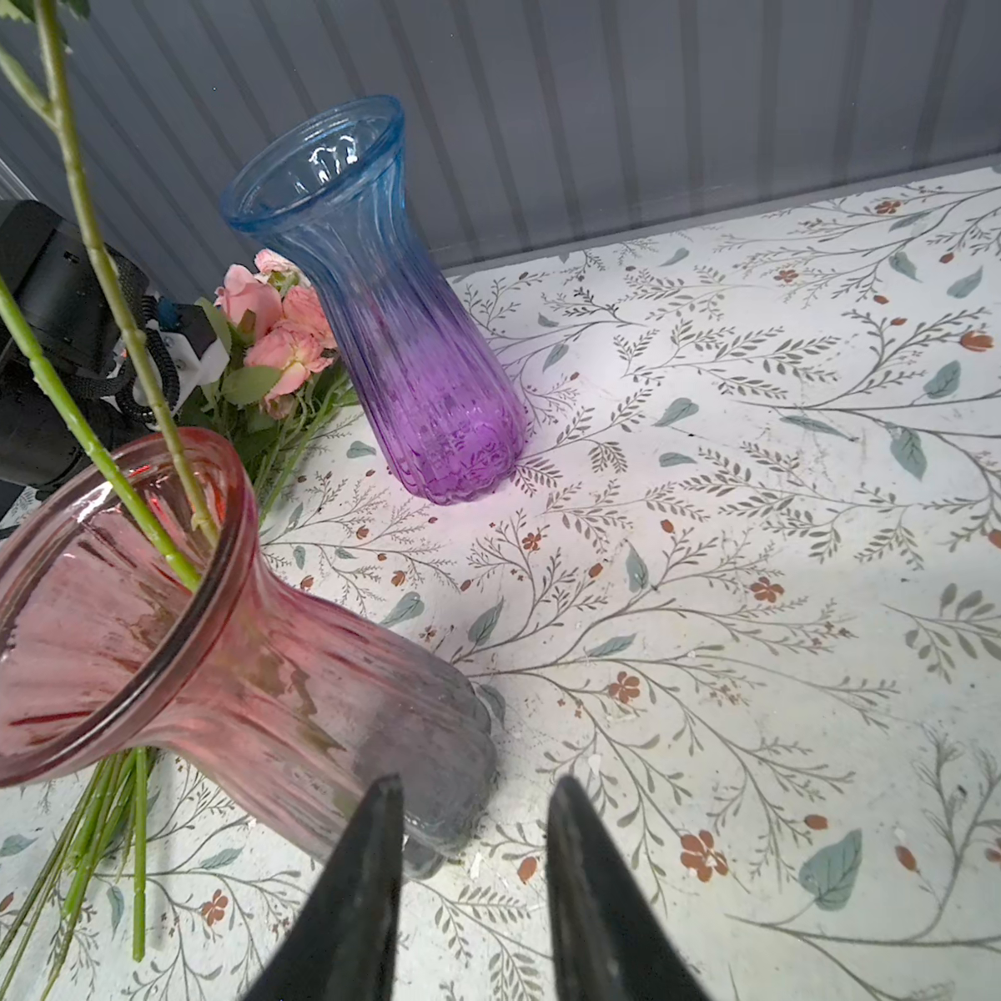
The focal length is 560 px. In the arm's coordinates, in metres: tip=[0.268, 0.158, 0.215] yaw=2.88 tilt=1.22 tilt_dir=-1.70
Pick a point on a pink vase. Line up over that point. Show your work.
Pink vase: pixel (90, 661)
Where the gripper would land: (633, 933)
Offset right in the picture: about -0.136 m
Offset up in the picture: about 0.057 m
Picture right, in the arm's axes = (cos(yaw), sin(yaw)) = (cos(2.88), sin(2.88)) = (-0.966, 0.259)
Picture up, in the arm's axes = (-sin(yaw), cos(yaw)) = (-0.259, -0.966)
Move = offset right * picture right + offset up * picture up = -0.136 * (-0.966, 0.259) + 0.057 * (-0.259, -0.966) = (0.117, -0.090) m
Goal = tip + move = (0.268, 0.158) + (0.117, -0.090) = (0.385, 0.068) m
Length of the move = sqrt(0.117^2 + (-0.090)^2) = 0.148 m
Lined up before moving (within 0.02 m)? 0.148 >= 0.02, so no
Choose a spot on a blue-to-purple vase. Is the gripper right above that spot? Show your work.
Blue-to-purple vase: pixel (318, 196)
Where the gripper would land: (633, 933)
Offset right in the picture: about -0.062 m
Offset up in the picture: about 0.227 m
Picture right, in the arm's axes = (cos(yaw), sin(yaw)) = (cos(2.88), sin(2.88)) = (-0.966, 0.259)
Picture up, in the arm's axes = (-sin(yaw), cos(yaw)) = (-0.259, -0.966)
Move = offset right * picture right + offset up * picture up = -0.062 * (-0.966, 0.259) + 0.227 * (-0.259, -0.966) = (0.001, -0.235) m
Goal = tip + move = (0.268, 0.158) + (0.001, -0.235) = (0.269, -0.077) m
Length of the move = sqrt(0.001^2 + (-0.235)^2) = 0.235 m
Lined up (within 0.02 m)? 0.235 >= 0.02, so no
